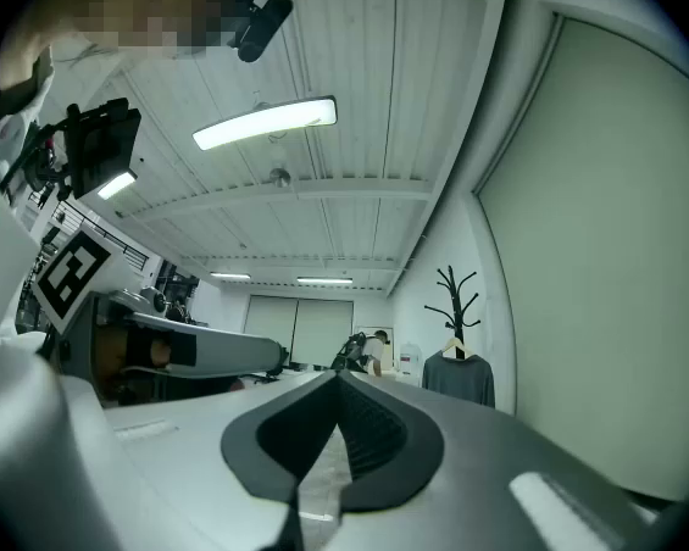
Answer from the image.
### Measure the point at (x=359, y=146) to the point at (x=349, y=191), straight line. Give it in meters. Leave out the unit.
0.49

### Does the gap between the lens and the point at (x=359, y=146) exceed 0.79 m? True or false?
True

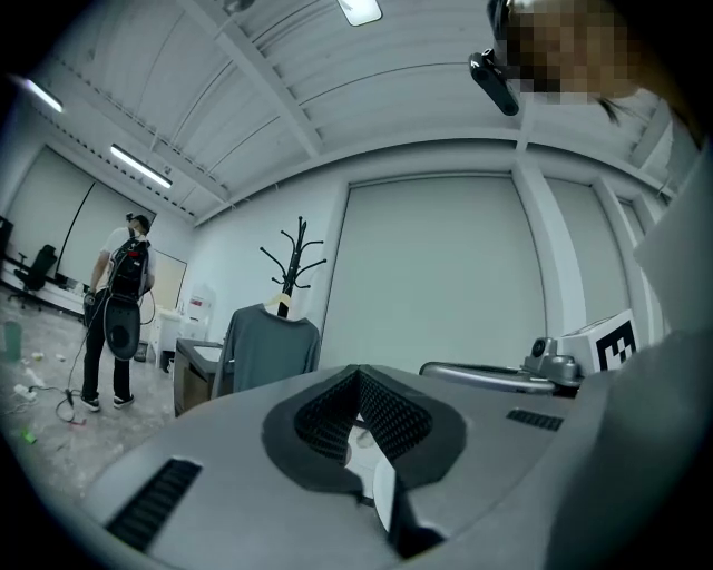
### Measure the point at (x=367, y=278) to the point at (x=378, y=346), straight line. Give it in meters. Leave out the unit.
0.53

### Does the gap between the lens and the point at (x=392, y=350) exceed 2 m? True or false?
False

